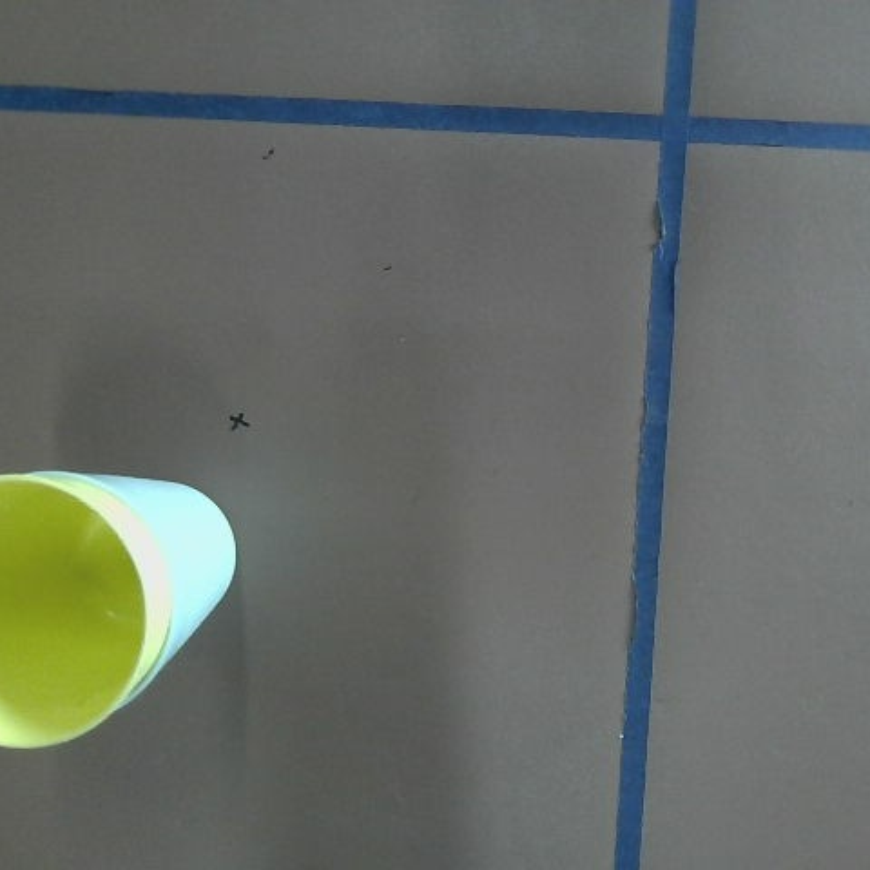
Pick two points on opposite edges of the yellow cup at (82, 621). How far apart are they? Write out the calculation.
Real size ≈ 7.6 cm
Edge pixels: (82, 473), (82, 734)
Size in pixels = 734 - 473 = 261 px
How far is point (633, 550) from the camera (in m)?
0.333
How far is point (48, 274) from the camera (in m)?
0.334
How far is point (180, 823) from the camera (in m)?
0.340
